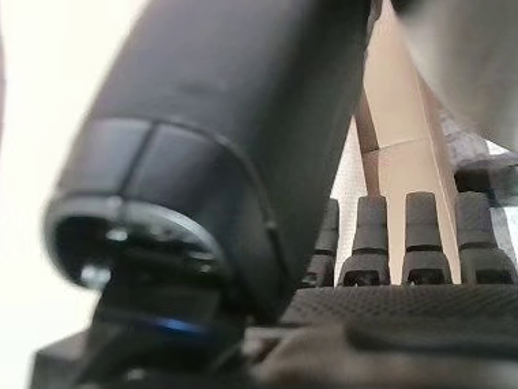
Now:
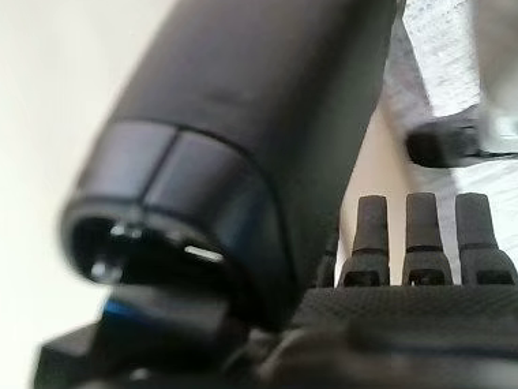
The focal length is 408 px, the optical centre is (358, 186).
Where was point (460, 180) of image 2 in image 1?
[505, 210]
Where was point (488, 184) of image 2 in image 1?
out of view
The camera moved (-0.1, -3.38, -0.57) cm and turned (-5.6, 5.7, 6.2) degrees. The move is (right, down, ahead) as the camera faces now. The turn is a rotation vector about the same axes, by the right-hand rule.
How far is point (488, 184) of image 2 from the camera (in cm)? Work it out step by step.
Same point in image 1: out of view, so can't triangulate
Estimated depth ≈ 58.4 cm
